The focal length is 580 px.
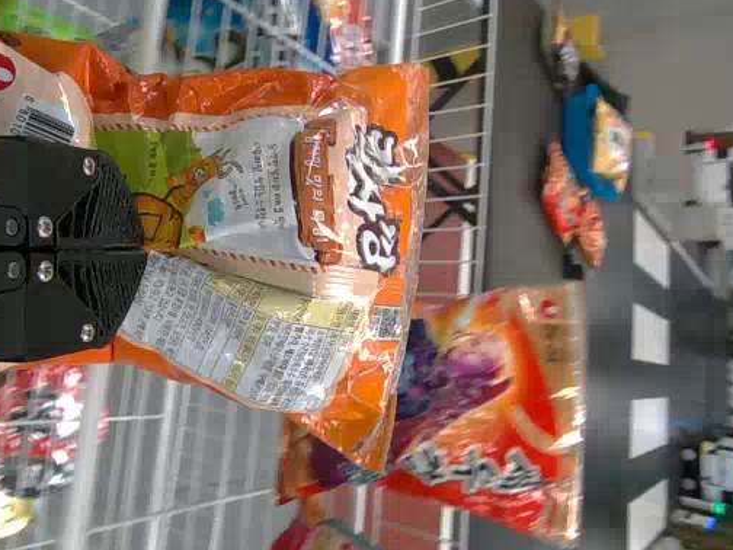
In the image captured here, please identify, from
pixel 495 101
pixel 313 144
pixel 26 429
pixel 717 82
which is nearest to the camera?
pixel 313 144

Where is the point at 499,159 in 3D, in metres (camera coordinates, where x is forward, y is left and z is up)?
(1.197, -0.275, 0.242)

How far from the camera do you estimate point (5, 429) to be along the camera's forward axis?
1.860 feet

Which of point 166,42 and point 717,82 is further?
point 717,82

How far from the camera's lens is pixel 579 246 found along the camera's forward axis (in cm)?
149.8

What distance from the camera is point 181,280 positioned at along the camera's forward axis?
19.1 cm

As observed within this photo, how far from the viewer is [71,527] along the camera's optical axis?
29.1cm

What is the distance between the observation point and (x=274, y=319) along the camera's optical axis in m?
0.19

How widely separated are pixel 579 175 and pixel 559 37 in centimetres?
34.7

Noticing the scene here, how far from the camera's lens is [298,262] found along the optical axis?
19.0 cm

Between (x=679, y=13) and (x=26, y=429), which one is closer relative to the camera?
(x=26, y=429)

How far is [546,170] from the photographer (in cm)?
137.5

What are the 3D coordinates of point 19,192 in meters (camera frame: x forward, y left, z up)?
(0.123, 0.078, 0.018)

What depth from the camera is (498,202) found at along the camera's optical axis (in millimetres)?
1188

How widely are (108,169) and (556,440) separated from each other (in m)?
0.32

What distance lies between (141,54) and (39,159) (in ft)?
0.73

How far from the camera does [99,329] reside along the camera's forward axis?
0.16 metres

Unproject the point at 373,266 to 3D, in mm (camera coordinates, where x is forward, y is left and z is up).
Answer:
(213, -2, 3)

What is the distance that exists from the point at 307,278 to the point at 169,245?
0.05m

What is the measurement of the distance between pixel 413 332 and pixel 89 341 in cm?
26.0

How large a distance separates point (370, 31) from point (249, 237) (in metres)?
0.40

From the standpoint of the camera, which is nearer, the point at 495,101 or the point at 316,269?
the point at 316,269

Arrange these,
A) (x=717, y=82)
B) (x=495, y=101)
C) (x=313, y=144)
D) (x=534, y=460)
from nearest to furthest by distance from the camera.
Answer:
(x=313, y=144) → (x=534, y=460) → (x=495, y=101) → (x=717, y=82)
